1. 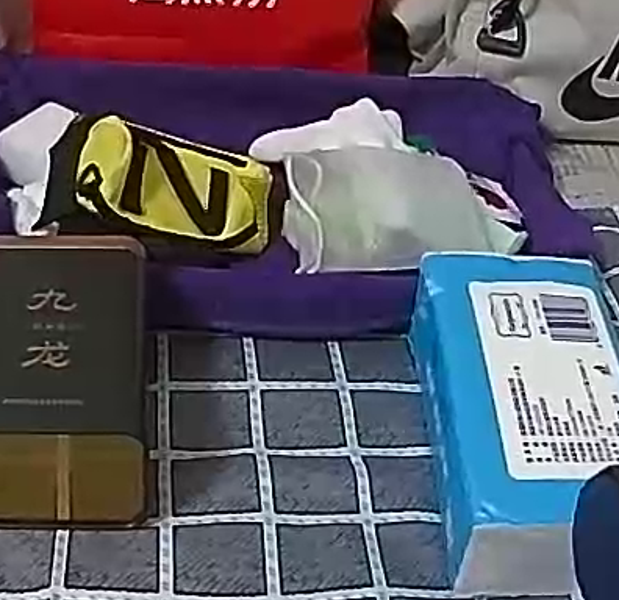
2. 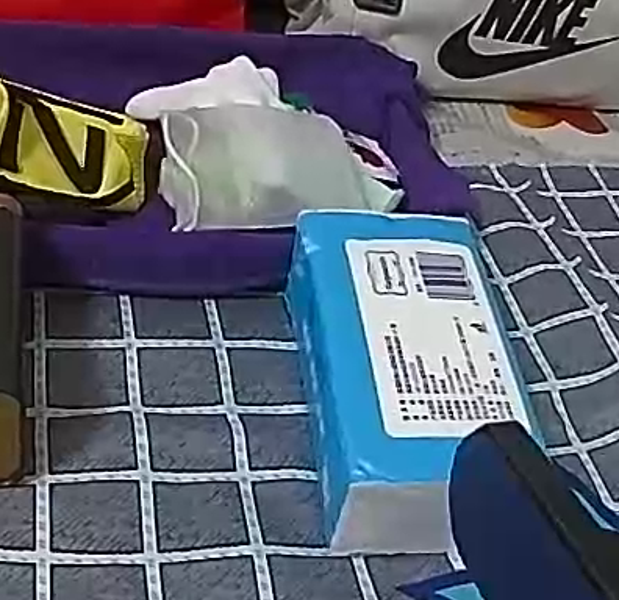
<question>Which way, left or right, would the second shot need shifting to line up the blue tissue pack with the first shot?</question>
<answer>right</answer>
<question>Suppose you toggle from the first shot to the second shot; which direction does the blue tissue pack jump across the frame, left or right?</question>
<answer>left</answer>
